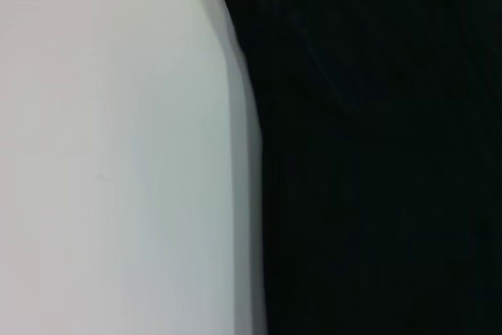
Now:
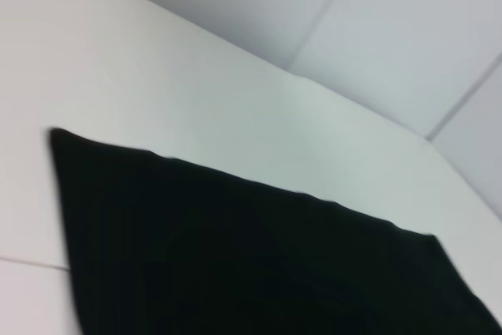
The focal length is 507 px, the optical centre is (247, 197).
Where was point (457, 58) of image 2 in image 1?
out of view
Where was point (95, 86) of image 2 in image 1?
out of view
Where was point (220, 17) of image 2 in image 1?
out of view
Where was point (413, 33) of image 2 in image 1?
out of view
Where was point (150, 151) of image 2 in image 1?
out of view
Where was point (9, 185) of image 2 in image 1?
out of view
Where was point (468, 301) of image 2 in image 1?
out of view
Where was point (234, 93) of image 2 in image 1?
out of view
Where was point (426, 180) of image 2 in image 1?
out of view
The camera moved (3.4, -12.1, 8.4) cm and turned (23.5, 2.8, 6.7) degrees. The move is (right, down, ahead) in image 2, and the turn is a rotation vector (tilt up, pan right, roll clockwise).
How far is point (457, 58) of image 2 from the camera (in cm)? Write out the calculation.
In image 1: out of view, so can't triangulate
Depth by eye: about 98.7 cm
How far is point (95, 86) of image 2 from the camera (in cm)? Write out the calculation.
In image 1: out of view, so can't triangulate
Depth by eye: about 47.5 cm
